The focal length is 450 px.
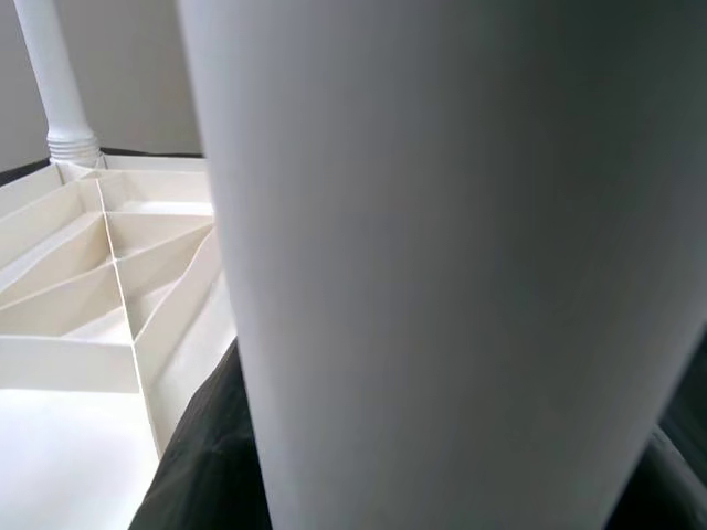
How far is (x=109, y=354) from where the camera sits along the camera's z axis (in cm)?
21.9

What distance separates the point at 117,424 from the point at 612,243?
209 millimetres

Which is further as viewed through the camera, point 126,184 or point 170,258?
point 126,184

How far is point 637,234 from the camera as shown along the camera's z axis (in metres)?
0.045

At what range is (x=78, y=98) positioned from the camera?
445 mm

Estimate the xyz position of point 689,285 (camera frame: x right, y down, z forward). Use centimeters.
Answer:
(3.9, 0.3, 5.0)

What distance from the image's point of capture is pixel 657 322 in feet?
0.168

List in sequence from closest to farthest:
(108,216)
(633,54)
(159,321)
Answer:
(633,54) < (159,321) < (108,216)

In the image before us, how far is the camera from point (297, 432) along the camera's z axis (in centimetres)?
5.9

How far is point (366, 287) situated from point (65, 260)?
0.319 metres

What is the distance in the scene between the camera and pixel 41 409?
0.199m

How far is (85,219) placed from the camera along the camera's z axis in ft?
1.281

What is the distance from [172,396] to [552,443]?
0.193 metres

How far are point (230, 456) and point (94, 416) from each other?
17.1cm

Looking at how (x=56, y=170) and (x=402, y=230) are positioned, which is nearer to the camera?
(x=402, y=230)

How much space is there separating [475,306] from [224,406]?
0.040m

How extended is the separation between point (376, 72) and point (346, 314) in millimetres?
26

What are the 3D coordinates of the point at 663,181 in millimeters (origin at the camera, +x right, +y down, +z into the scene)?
(31, -8, 43)

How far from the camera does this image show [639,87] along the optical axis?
39mm

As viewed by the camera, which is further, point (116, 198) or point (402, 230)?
point (116, 198)

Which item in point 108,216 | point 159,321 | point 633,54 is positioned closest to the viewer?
point 633,54

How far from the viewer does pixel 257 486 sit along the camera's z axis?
64 millimetres

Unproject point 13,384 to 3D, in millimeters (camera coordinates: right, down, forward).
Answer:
(-161, 60, 211)
